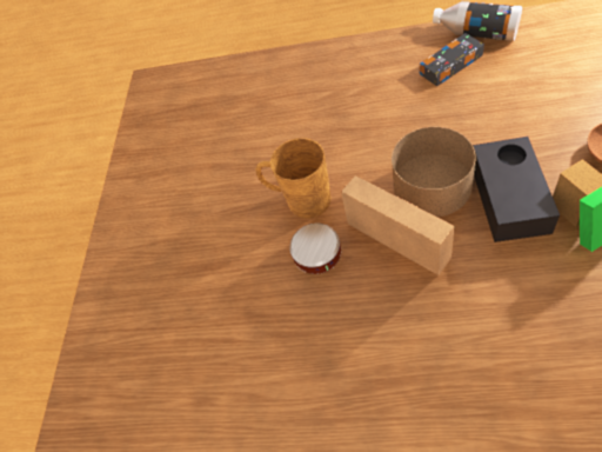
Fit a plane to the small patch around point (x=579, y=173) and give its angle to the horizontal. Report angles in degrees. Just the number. 0
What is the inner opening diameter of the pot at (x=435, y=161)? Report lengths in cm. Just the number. 13.3
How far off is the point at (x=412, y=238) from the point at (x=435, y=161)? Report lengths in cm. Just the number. 21.5
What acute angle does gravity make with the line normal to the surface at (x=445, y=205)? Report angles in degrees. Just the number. 90
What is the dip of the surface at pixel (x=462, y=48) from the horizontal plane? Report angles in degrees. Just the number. 1
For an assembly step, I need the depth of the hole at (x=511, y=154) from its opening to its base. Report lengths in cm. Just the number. 1.8
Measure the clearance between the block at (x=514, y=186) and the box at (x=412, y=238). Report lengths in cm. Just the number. 7.5
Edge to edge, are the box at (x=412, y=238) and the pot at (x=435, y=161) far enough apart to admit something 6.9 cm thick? No
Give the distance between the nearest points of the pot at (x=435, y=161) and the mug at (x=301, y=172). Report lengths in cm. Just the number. 11.0
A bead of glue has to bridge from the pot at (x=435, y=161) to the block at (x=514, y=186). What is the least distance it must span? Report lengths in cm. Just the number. 0.7
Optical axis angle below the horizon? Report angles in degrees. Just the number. 55
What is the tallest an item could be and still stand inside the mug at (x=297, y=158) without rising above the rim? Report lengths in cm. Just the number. 11.7
